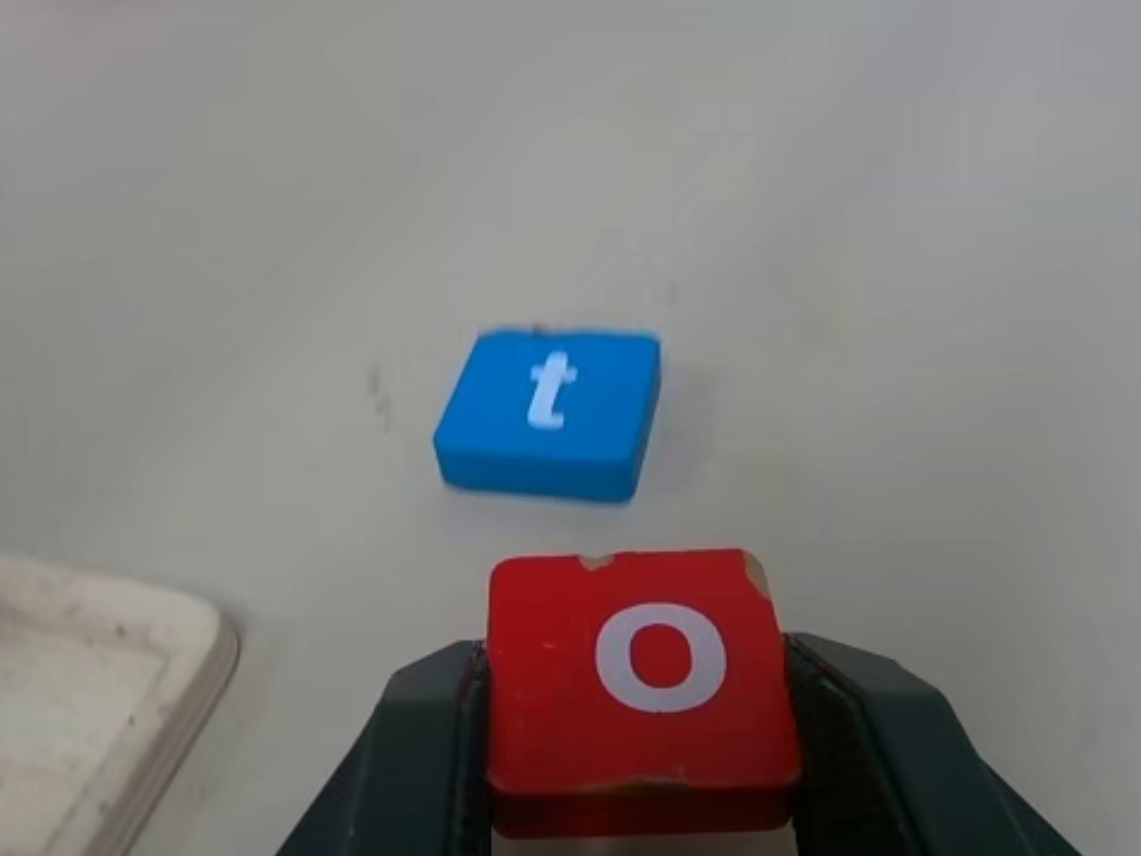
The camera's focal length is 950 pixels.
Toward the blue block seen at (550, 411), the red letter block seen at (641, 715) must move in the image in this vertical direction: up.
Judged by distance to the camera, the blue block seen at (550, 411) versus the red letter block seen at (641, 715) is farther.
